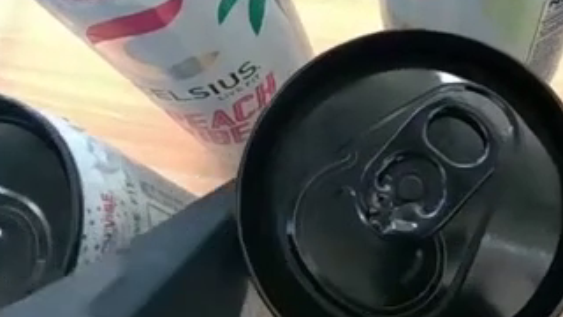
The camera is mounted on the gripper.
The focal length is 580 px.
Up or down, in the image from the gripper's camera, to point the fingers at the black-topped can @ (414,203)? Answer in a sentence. Seen from the hand camera, aiming at the black-topped can @ (414,203) calls for a shift up.
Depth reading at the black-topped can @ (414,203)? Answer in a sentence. The image puts the black-topped can @ (414,203) at a depth of 86mm.
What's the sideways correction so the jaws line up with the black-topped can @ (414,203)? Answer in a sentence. The arm's lateral step to align the jaws with the black-topped can @ (414,203) is 3mm to the left.
